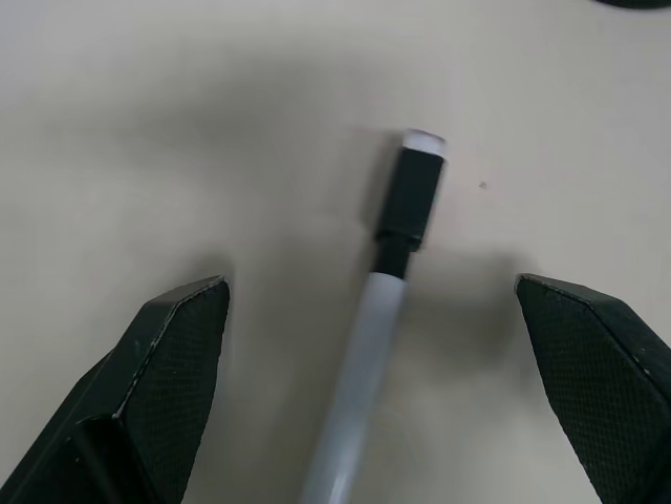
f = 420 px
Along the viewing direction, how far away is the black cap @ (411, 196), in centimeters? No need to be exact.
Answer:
11 cm
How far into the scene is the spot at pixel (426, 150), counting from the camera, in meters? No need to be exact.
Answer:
0.11 m
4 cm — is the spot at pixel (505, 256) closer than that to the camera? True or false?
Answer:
false
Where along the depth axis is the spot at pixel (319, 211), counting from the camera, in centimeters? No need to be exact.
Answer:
11 cm
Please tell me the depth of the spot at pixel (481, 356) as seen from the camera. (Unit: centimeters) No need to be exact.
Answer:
10 cm
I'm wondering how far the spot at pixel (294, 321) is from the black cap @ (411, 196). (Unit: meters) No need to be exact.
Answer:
0.04 m
